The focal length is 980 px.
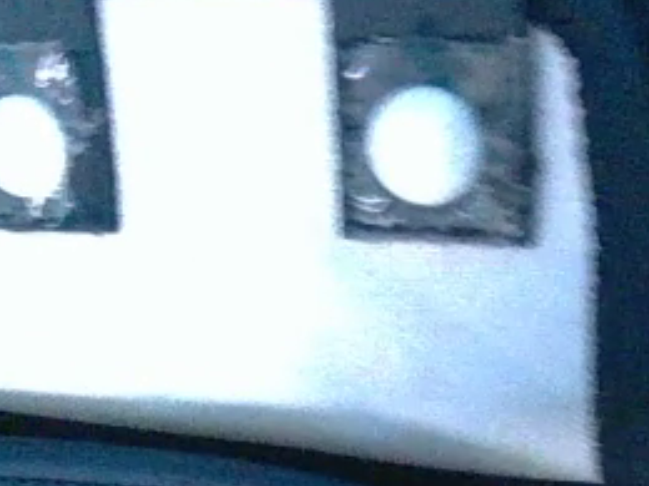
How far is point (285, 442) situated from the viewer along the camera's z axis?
0.14 m

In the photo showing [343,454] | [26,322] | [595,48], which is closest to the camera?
[595,48]

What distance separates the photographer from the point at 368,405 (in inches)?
5.03

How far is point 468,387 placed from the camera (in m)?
0.12

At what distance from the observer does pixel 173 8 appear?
13.2 centimetres

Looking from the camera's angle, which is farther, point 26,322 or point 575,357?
point 26,322

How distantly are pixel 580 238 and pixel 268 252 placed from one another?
4.2cm

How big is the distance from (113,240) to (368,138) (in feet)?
0.14

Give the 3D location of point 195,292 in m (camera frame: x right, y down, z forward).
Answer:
(-0.017, 0.007, 0.138)

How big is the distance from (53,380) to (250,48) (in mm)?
59

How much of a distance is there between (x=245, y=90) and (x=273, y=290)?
0.03 meters

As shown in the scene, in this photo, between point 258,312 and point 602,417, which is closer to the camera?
point 602,417

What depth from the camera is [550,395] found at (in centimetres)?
11.5

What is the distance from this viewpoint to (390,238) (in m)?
0.12

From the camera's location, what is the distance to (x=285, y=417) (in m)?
0.13

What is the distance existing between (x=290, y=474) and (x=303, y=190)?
37 millimetres

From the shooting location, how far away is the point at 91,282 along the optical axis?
146mm

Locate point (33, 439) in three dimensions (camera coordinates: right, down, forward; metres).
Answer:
(-0.042, 0.029, 0.151)

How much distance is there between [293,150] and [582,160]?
37 millimetres

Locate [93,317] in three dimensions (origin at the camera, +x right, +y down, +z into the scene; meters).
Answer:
(-0.032, 0.011, 0.147)

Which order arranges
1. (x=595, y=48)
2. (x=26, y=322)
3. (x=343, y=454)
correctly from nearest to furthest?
(x=595, y=48)
(x=343, y=454)
(x=26, y=322)

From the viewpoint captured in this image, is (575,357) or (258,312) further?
(258,312)

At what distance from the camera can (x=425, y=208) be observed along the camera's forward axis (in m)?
0.12
